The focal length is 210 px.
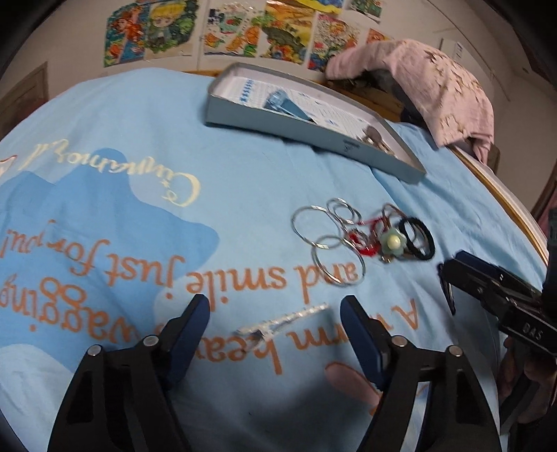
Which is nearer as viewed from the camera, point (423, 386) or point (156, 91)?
point (423, 386)

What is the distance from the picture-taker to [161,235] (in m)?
0.13

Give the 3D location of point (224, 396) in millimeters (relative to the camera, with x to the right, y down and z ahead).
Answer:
(-25, 74, 81)

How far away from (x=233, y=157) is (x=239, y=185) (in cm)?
4.2

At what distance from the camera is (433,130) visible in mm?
377

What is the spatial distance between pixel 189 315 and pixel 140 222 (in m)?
0.08

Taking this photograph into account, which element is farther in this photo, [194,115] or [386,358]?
[194,115]

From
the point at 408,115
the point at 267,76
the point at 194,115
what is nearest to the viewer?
the point at 194,115

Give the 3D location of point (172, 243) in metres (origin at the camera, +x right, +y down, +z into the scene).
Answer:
(-0.066, 0.001, 0.127)

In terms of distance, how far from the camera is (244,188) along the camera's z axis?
179 mm

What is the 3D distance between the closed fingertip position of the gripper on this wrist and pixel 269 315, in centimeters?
1.6

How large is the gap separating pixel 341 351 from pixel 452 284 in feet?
0.48

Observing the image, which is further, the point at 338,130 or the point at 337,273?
the point at 338,130

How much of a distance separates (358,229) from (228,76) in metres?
0.34

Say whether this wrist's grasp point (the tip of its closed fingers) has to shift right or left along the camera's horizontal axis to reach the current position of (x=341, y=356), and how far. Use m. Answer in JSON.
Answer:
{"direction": "right", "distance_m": 0.037}

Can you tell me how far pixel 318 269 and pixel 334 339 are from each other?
0.05 metres

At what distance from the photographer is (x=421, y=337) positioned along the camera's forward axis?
0.382 feet

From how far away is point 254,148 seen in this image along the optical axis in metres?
0.22

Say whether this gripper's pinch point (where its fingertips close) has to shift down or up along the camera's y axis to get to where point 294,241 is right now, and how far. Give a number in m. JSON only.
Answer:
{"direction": "up", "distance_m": 0.035}

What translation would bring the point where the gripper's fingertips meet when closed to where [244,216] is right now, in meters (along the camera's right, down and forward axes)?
(-0.023, -0.054, 0.030)

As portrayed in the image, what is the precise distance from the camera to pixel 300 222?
171mm

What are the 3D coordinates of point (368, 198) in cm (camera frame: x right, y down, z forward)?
(10.4, -4.9, 22.0)

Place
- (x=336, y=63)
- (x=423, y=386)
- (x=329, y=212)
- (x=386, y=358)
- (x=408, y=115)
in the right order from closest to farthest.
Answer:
(x=386, y=358) → (x=423, y=386) → (x=329, y=212) → (x=408, y=115) → (x=336, y=63)

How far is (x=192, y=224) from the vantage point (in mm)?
143

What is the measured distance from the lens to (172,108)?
20.1cm

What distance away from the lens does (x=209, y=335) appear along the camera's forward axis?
0.10 m

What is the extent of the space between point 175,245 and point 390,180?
28.1cm
